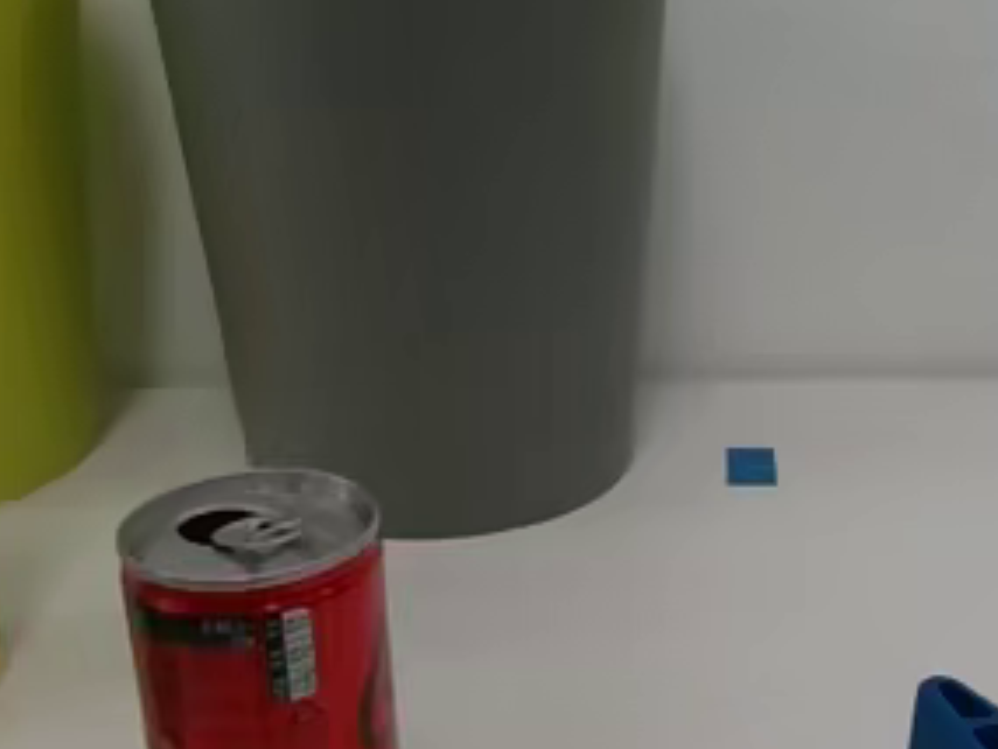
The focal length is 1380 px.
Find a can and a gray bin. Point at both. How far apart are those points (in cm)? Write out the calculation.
Can: pixel (257, 638), depth: about 25.5 cm
Gray bin: pixel (421, 187), depth: about 45.5 cm
Gap across the image: about 11.0 cm
Depth gap = 45.5 - 25.5 = 20.0 cm
Straight-line distance = sqrt(gap across the image^2 + depth gap^2) = sqrt(11.0^2 + 20.0^2) = 22.8 cm
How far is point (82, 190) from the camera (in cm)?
58.3
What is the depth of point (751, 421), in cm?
59.2
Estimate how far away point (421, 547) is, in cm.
49.7
